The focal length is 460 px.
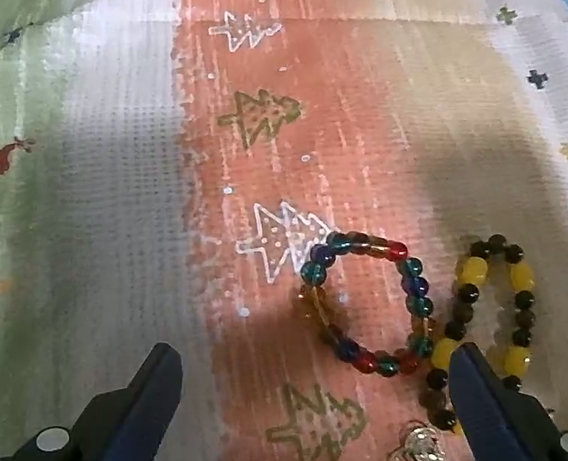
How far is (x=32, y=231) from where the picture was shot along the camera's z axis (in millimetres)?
192

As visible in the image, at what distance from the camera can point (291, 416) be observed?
17.2 centimetres

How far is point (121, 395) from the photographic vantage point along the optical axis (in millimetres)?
90

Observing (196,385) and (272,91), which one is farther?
(272,91)

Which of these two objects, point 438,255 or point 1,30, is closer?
point 438,255

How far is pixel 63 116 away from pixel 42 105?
0.018 m

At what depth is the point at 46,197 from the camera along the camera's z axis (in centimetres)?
20.0

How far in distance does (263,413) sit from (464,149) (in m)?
0.168

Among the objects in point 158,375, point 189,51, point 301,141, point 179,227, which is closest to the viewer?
point 158,375

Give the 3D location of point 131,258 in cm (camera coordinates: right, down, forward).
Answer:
(-6.7, 1.2, 19.2)

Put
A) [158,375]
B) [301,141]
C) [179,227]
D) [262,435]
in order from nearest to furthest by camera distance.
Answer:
[158,375], [262,435], [179,227], [301,141]

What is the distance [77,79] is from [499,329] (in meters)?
0.256

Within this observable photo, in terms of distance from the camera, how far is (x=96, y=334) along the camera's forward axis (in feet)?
0.578

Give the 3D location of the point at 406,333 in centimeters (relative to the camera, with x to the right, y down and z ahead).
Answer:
(5.3, 4.5, 18.9)

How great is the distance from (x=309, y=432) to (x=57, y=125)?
7.59 inches

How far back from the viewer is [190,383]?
0.173 metres

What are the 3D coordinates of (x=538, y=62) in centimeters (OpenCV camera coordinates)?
(17.5, -11.9, 26.8)

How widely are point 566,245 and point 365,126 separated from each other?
127mm

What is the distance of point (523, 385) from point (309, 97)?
180 mm

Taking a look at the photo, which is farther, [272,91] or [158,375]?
[272,91]

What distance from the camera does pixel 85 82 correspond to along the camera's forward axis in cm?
22.8

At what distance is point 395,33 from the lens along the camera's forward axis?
0.866ft

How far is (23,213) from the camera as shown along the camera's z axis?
0.641 feet
